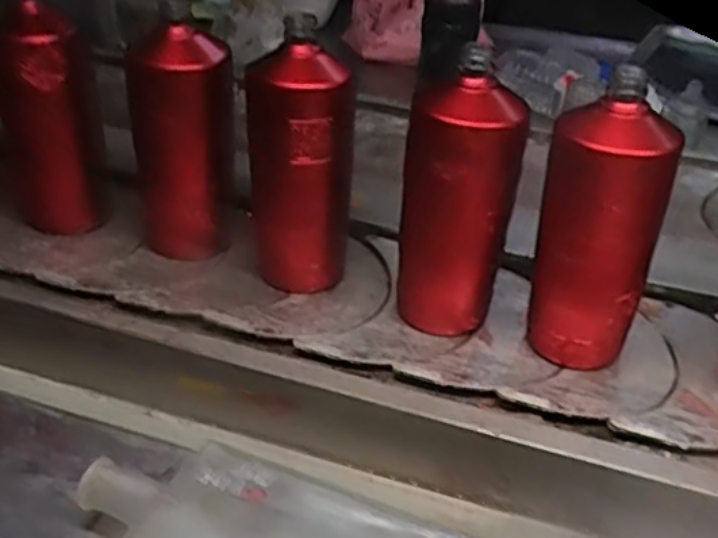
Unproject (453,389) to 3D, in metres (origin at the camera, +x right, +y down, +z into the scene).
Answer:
(0.071, 0.090, 0.583)

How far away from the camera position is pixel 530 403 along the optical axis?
562 millimetres

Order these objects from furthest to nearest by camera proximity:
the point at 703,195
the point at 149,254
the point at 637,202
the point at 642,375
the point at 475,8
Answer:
1. the point at 475,8
2. the point at 703,195
3. the point at 149,254
4. the point at 642,375
5. the point at 637,202

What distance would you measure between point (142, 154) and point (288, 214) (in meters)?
0.17

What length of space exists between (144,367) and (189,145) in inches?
8.33

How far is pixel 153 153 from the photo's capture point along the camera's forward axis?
71.9 centimetres

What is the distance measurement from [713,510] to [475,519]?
16.0 centimetres

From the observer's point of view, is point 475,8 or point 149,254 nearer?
point 149,254

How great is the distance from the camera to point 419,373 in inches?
23.46

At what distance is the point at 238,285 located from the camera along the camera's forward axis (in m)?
0.71

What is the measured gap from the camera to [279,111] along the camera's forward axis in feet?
2.07

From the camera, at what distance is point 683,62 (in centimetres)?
143.0

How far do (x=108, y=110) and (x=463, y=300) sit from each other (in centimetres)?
50.2

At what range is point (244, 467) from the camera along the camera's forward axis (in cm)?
46.8

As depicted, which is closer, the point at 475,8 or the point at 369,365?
the point at 369,365

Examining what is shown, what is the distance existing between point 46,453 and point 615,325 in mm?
423

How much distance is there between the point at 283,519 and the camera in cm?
44.1

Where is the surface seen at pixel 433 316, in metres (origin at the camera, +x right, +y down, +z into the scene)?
(0.061, 0.039, 0.639)

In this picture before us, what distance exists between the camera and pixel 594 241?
0.55 meters

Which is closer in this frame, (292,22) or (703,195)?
(292,22)

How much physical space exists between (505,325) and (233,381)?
23.5 centimetres

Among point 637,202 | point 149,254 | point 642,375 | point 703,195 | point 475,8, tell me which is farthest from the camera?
point 475,8

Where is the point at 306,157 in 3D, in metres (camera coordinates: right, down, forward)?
(-0.042, -0.089, 0.618)
